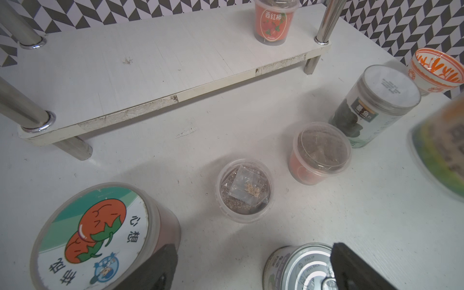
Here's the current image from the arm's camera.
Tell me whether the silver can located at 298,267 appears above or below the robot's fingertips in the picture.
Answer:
Below.
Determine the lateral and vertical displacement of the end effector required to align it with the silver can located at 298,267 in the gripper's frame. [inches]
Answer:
Right by 1.8in, down by 2.2in.
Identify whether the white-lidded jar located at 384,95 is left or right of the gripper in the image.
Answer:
Right.
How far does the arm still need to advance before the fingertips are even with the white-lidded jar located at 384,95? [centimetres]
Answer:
17.5cm.
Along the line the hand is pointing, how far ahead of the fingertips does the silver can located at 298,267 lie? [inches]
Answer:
0.9in.
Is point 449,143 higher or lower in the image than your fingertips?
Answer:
Higher.
